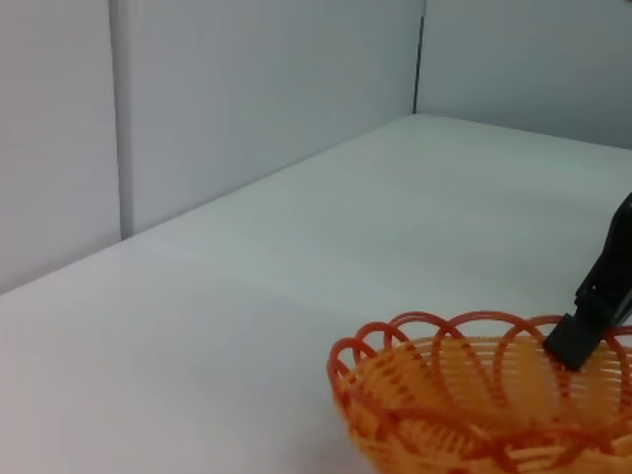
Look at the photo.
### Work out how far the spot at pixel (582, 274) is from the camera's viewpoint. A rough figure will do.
21 inches.

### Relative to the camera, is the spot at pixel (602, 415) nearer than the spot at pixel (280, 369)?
Yep.

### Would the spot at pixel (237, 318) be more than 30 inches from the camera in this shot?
Nope.

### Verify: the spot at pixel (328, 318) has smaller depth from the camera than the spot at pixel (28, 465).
Nope.

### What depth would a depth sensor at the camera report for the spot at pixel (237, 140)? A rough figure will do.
25 inches.

